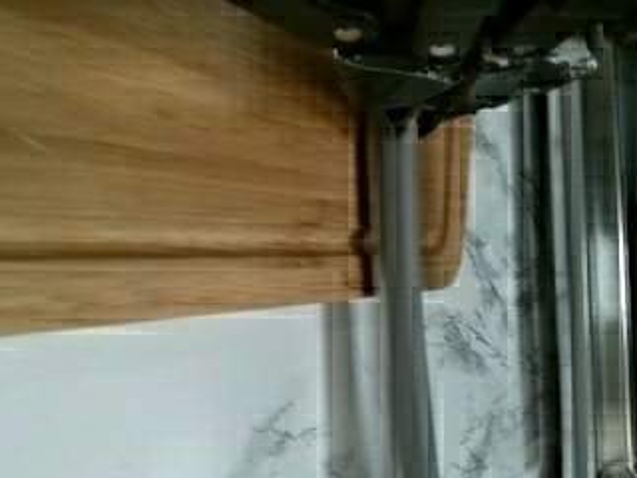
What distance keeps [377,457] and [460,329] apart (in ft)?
0.279

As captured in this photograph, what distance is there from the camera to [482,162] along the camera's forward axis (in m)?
0.327

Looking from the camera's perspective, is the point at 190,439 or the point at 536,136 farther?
the point at 536,136

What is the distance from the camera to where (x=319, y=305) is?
0.219 metres

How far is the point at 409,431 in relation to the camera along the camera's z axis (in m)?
0.197

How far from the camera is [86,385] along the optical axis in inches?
5.88

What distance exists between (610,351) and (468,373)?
0.295ft

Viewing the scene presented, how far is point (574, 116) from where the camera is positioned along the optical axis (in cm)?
34.7

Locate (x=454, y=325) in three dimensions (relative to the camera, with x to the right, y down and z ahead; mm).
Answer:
(65, 41, 296)

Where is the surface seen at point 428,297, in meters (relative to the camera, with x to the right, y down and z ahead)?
(0.050, 0.026, 0.279)

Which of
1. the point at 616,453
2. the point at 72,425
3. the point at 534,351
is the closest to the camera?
the point at 72,425

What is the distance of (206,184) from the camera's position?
0.511 ft

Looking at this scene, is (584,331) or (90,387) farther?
(584,331)

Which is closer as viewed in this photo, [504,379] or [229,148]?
[229,148]

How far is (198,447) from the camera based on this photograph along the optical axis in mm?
176

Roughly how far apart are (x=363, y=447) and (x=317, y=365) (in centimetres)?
4.3

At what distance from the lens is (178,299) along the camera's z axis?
0.486 feet

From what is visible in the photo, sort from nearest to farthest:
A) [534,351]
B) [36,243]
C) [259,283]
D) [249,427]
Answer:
[36,243] → [259,283] → [249,427] → [534,351]

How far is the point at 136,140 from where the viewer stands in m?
0.141

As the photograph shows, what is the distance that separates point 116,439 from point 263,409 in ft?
0.174

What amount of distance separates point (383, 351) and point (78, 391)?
0.315 feet

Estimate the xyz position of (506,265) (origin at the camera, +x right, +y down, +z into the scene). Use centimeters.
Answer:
(10.4, 1.5, 34.4)

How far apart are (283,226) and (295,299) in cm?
2.2
